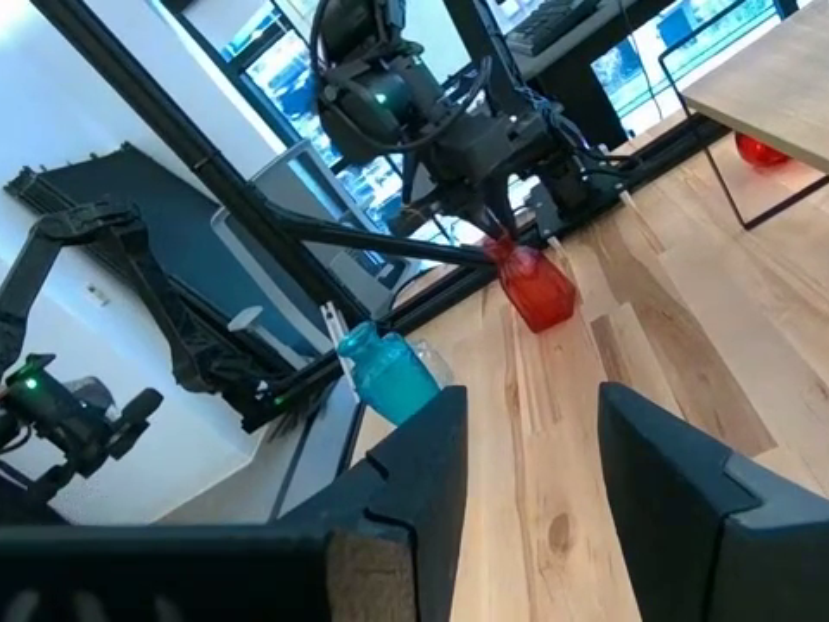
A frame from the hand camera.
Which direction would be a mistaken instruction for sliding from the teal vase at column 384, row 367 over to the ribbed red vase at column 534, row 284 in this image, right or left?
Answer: Left.
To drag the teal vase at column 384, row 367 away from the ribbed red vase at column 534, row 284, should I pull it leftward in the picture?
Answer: Yes.
